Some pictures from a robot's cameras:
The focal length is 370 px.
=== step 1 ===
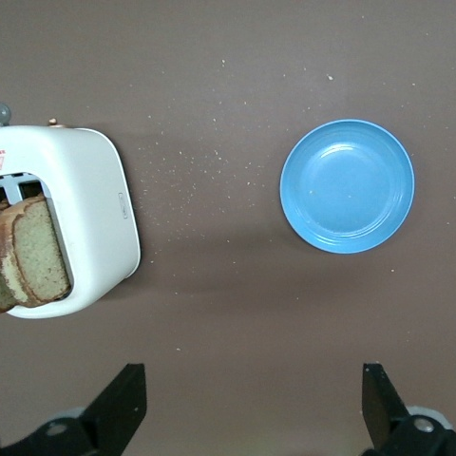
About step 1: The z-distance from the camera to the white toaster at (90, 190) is 440 mm.
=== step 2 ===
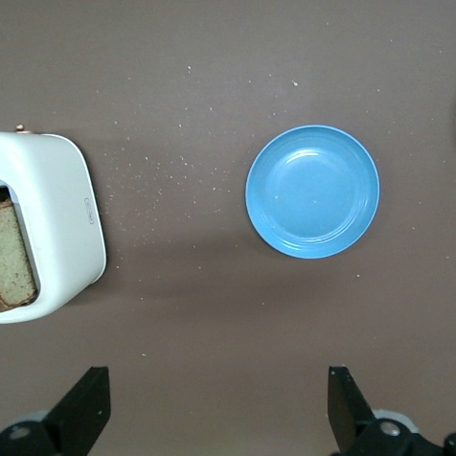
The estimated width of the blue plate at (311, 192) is 199 mm.
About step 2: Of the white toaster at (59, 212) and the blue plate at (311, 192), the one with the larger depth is the blue plate.
